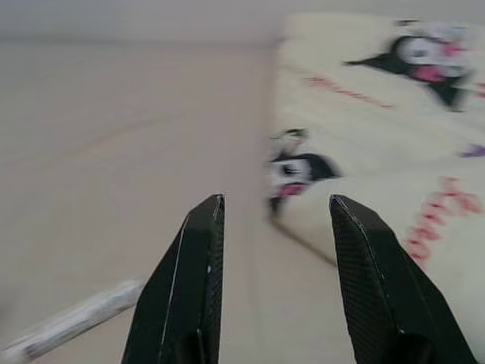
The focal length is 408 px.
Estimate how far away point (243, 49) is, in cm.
88.8
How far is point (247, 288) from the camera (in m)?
0.461
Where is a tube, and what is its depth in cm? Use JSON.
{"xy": [76, 321], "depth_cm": 41.8}
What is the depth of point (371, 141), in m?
0.567
